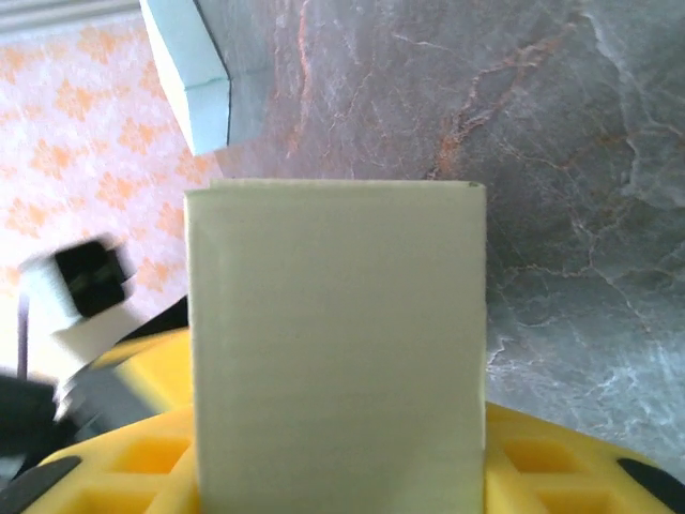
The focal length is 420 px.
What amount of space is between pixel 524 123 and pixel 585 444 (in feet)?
0.257

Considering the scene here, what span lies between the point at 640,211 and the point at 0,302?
76.8 centimetres

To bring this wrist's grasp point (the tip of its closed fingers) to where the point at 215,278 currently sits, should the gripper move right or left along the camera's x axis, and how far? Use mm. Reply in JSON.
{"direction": "left", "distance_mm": 18}

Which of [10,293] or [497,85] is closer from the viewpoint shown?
[497,85]

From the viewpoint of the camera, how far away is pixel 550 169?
108mm

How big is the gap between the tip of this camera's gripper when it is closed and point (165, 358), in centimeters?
11.3

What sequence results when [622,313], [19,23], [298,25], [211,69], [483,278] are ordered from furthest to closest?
[19,23]
[211,69]
[298,25]
[622,313]
[483,278]

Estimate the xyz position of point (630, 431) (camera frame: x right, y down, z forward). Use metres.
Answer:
(0.081, 0.051, 0.118)

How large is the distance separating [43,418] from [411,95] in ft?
0.895

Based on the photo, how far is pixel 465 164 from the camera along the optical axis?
13.7cm

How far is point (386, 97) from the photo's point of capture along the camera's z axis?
6.38 inches

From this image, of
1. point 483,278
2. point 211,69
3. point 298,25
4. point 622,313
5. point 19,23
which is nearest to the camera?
point 483,278

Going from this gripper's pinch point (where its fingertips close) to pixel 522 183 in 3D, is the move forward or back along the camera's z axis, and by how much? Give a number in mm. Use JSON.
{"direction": "forward", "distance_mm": 25}

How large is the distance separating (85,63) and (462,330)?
0.752m

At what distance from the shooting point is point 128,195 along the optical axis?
655 millimetres

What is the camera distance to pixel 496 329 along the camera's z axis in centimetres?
15.8

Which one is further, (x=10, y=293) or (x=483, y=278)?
(x=10, y=293)

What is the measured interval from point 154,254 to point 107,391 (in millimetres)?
540

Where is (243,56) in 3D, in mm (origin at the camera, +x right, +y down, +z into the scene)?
(-76, -146, 308)

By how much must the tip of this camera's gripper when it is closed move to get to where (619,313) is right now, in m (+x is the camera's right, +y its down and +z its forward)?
(0.070, -0.020, 0.013)

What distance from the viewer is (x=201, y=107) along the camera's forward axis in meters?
0.390

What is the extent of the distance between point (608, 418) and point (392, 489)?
9.8cm

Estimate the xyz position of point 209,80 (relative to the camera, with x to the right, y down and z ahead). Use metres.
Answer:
(-0.119, -0.149, 0.360)

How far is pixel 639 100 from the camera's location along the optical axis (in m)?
0.083

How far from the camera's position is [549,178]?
109 millimetres

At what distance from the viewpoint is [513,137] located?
115 mm
